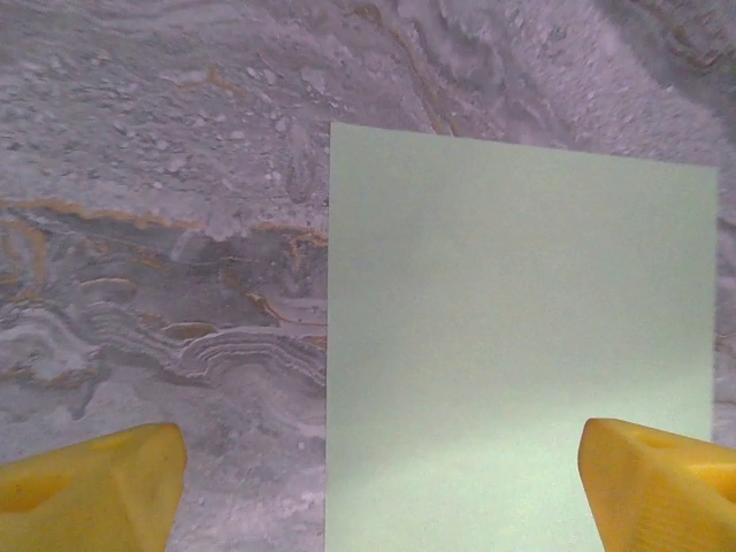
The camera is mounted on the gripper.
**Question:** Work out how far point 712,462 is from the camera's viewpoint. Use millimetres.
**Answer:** 70 millimetres

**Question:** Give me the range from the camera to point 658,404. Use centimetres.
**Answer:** 21 centimetres

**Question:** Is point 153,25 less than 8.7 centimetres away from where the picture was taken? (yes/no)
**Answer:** no

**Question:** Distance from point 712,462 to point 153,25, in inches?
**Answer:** 7 inches

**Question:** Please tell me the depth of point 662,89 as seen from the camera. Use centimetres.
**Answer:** 21 centimetres

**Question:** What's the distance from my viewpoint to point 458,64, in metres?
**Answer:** 0.18 metres

